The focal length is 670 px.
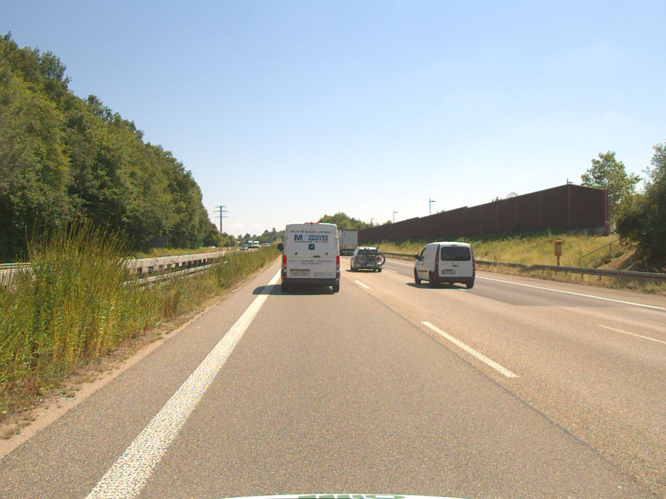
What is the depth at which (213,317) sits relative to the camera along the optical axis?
14.6m

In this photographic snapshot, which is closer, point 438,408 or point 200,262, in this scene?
point 438,408

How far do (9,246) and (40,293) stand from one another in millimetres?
56911

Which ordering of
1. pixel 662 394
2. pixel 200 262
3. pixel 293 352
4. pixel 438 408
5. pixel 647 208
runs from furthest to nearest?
pixel 647 208 > pixel 200 262 > pixel 293 352 > pixel 662 394 > pixel 438 408

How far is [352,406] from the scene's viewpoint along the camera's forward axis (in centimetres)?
660

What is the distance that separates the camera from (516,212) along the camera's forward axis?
65.8 meters

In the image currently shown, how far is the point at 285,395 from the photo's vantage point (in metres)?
7.05

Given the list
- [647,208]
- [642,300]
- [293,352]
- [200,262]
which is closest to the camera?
[293,352]

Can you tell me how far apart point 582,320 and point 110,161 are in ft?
238

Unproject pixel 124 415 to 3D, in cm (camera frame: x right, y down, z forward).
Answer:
(-191, 144, 610)

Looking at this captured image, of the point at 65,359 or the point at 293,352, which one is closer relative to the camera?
the point at 65,359

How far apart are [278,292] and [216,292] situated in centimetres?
238

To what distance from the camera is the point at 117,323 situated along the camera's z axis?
32.9 feet

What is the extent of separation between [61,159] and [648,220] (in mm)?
49195

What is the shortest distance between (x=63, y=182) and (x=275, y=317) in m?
53.6

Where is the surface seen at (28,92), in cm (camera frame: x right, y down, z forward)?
(-2794, -1376, 6091)

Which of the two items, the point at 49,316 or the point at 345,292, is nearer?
the point at 49,316

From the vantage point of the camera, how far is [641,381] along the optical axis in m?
8.12

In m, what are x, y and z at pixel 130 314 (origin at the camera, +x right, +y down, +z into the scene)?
(-3.22, 0.99, 10.61)

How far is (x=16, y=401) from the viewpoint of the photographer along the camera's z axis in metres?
6.34

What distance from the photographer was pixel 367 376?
8.14 meters

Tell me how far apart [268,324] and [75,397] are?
650 cm

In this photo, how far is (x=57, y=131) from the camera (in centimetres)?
6070
